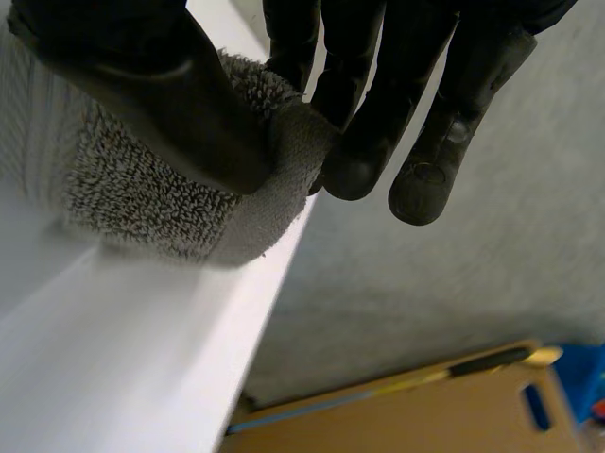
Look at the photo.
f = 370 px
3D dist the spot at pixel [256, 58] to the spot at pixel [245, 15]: 3 in
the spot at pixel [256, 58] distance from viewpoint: 23 in
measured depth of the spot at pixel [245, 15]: 23 in
